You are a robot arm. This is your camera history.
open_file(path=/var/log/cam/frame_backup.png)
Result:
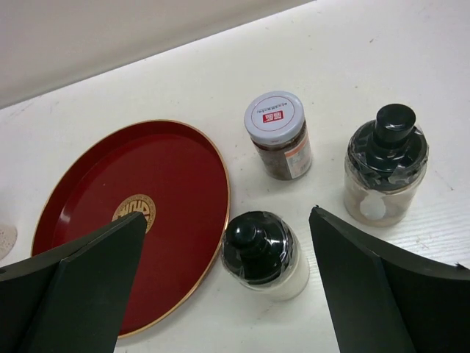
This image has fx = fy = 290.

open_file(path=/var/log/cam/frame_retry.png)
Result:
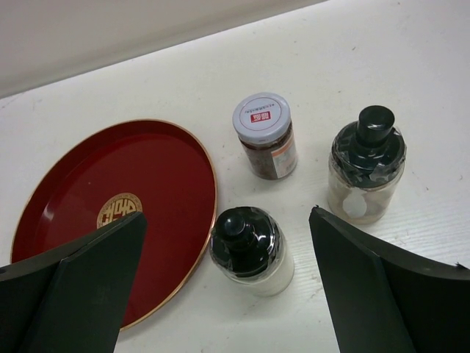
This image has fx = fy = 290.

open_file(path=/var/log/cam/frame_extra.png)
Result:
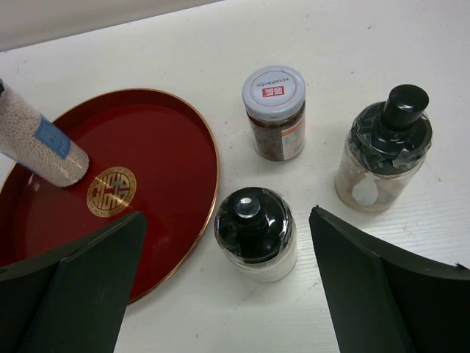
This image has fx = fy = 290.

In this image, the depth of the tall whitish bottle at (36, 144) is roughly 0.325 m.
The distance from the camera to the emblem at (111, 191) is 0.373 m.
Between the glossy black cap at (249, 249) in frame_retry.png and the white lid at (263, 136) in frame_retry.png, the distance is 0.124 m.
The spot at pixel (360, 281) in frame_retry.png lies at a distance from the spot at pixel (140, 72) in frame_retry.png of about 0.563 m.
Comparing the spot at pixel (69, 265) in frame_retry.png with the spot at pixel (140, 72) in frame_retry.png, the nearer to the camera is the spot at pixel (69, 265) in frame_retry.png.
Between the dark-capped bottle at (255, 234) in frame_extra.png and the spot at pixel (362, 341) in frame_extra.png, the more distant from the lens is the dark-capped bottle at (255, 234) in frame_extra.png.
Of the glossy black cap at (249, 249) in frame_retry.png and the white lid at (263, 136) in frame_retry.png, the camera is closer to the glossy black cap.
